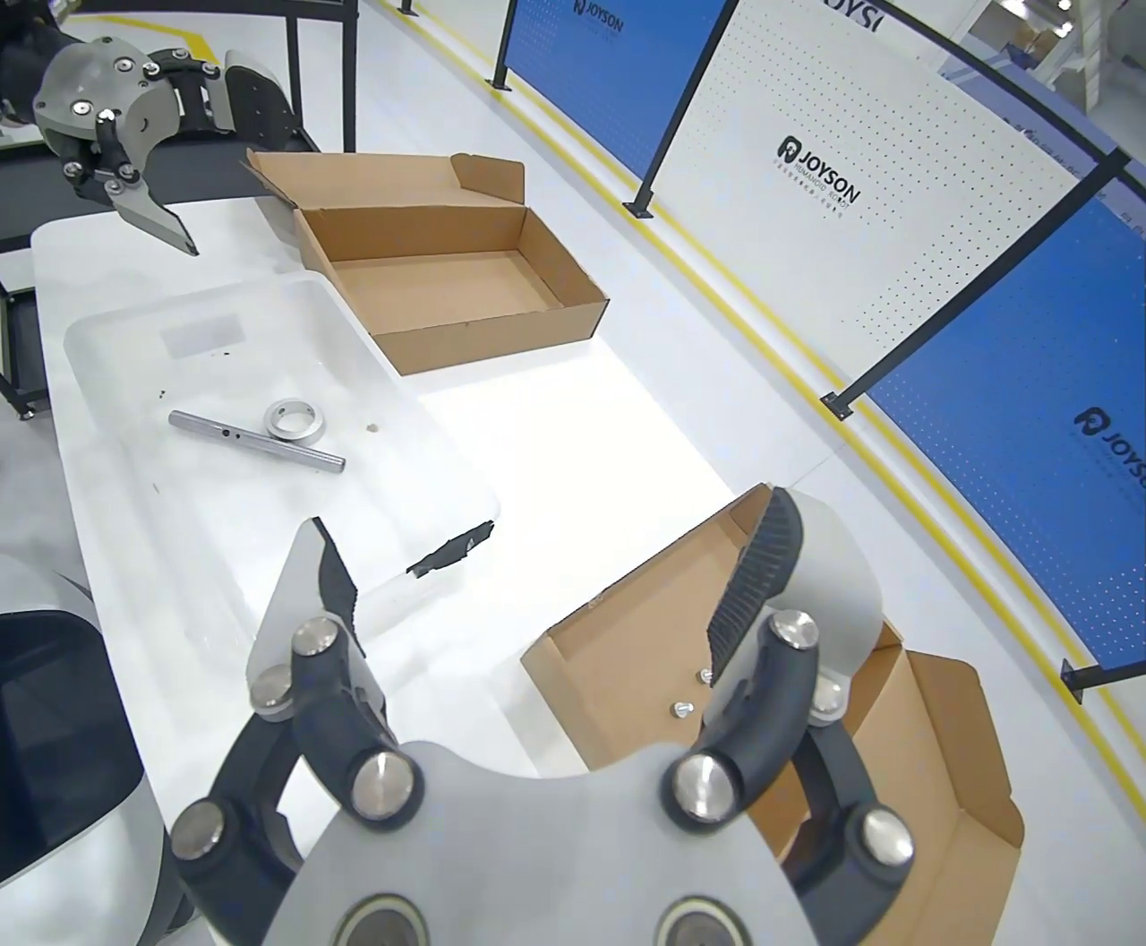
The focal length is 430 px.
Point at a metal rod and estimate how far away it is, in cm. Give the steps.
Position in the image: (240, 438)
Edges: (168, 417), (344, 467)
Apparent size = √((344 − 168)² + (467 − 417)²) = 183 px
Real size ≈ 15.0 cm
Depth = focal length × real size / apparent size = 430 × 15.0 / 183 = 35.2 cm
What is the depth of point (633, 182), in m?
2.090
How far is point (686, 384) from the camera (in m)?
1.603
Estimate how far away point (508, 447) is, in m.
0.469
